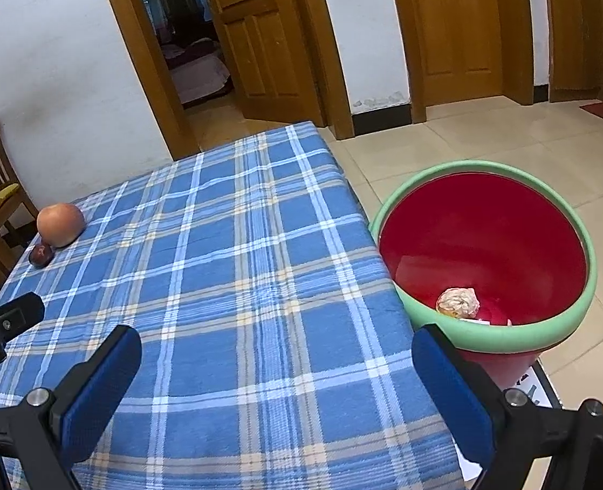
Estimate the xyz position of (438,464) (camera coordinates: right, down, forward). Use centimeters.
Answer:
(7.7, 12.0, 14.1)

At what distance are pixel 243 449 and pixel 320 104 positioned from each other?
1899mm

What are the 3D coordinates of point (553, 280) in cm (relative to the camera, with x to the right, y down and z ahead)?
(30.0, 4.5, 30.7)

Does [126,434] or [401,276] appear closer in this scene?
[126,434]

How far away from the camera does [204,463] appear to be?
16.7 cm

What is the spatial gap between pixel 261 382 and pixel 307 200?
20.2 centimetres

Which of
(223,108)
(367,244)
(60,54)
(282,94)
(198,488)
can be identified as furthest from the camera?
(223,108)

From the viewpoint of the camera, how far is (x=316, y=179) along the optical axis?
374 millimetres

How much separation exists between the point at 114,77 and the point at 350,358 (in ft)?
5.638

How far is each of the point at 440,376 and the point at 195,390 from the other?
179 mm

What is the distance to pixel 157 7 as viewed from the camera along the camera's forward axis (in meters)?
3.020

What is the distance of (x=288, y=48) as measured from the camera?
1662 millimetres

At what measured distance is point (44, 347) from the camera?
262 mm

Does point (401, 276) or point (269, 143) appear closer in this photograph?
point (401, 276)

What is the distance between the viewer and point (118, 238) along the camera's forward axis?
1.260 feet

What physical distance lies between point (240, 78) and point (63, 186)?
4.632ft

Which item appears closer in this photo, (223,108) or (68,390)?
(68,390)

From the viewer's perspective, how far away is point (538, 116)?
1.553 metres

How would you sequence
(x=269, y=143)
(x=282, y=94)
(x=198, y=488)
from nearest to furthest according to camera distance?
(x=198, y=488)
(x=269, y=143)
(x=282, y=94)

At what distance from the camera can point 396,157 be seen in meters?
1.484

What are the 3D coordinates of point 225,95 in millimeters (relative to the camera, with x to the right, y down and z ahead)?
(-772, -1560, 3141)

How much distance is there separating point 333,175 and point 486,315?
327mm

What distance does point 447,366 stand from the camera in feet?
0.276
